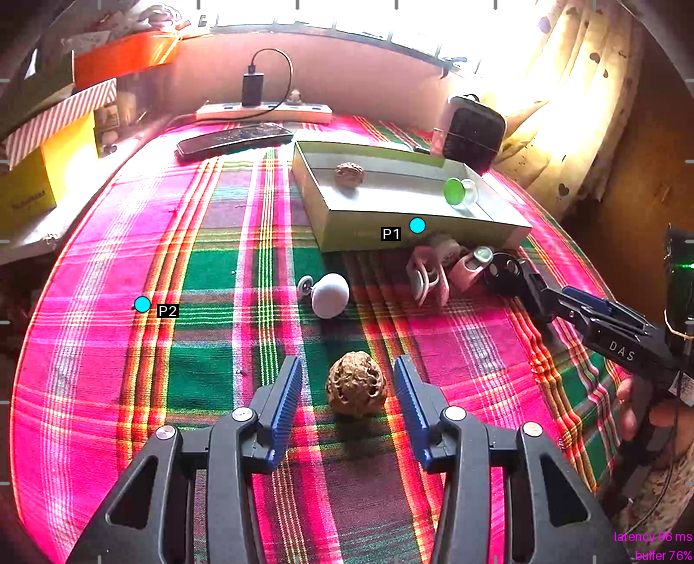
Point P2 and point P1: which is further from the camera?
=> Point P1
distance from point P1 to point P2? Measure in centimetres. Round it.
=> 20cm
